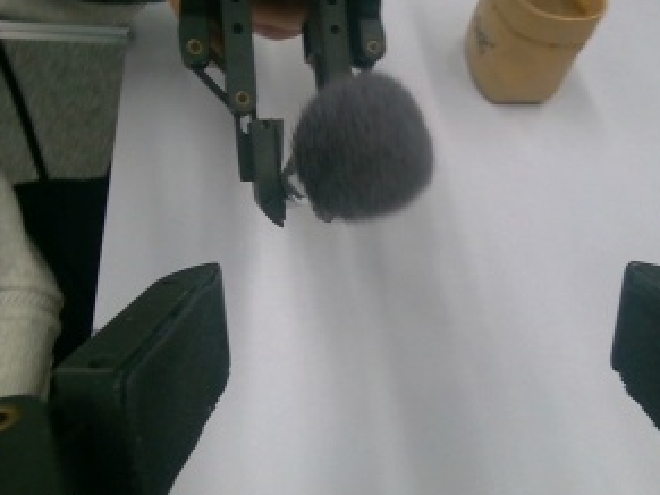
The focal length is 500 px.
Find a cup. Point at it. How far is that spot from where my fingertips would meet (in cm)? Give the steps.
Where the fingertips would meet: pixel (414, 285), depth ≈ 11.2 cm
Cup: pixel (534, 21), depth ≈ 30.0 cm
Ahead = object depth - fingertip depth = 30.0 - 11.2 = 18.8 cm
Right of the fingertips ≈ 8.8 cm
Down from the fingertips ≈ -15.0 cm
Straight-line distance = sqrt(ahead^2 + right^2 + down^2) = sqrt(18.8^2 + 8.8^2 + (-15.0)^2) = 25.6 cm
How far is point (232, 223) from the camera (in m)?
0.281
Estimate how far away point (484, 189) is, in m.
0.323
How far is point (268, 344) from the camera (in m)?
0.254
